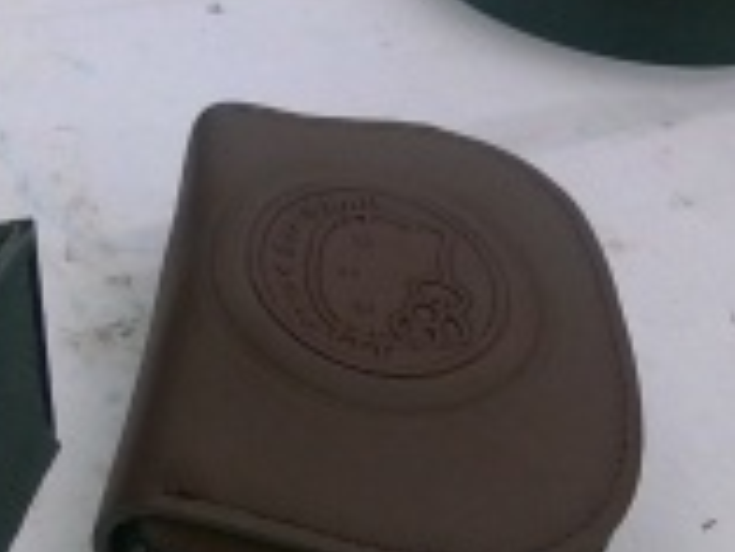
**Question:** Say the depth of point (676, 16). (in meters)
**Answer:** 0.33 meters.

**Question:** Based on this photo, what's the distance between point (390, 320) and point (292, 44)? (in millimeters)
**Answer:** 171 millimeters.

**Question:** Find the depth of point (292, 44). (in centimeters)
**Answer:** 32 centimeters.

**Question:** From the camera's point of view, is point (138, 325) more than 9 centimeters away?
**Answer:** Yes.

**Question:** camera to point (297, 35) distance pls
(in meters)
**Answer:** 0.33 meters.

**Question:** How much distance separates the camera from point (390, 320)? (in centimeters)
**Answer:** 18 centimeters.

